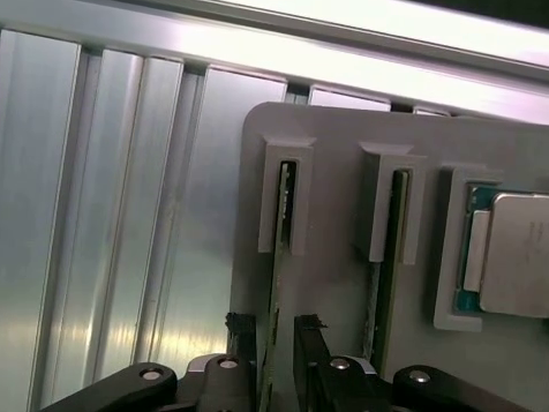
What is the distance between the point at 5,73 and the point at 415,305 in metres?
0.177

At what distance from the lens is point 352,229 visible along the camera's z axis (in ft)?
0.552

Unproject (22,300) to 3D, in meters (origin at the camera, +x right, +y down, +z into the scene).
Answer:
(-0.101, 0.038, 0.178)

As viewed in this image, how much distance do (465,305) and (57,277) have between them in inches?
6.07

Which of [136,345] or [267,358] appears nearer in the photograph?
[267,358]

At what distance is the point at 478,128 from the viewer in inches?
6.55

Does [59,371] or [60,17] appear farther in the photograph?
[59,371]

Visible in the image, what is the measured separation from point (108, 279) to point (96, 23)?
98 millimetres

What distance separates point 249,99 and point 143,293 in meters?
0.086

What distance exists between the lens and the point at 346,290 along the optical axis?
171 mm

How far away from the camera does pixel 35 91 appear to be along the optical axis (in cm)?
16.5

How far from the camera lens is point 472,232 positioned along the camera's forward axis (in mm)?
158

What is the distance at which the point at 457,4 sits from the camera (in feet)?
3.204

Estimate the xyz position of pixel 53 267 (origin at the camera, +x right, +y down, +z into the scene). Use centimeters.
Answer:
(-8.7, 2.4, 17.6)

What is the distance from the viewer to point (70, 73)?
165 mm

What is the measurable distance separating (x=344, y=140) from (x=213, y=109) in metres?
0.049

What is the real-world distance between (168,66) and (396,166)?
89mm

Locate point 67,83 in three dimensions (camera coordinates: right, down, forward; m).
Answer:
(-0.078, -0.046, 0.165)

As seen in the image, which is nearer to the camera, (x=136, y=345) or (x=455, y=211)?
(x=455, y=211)

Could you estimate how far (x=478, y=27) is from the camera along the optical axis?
167mm

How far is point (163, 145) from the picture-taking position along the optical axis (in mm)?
169
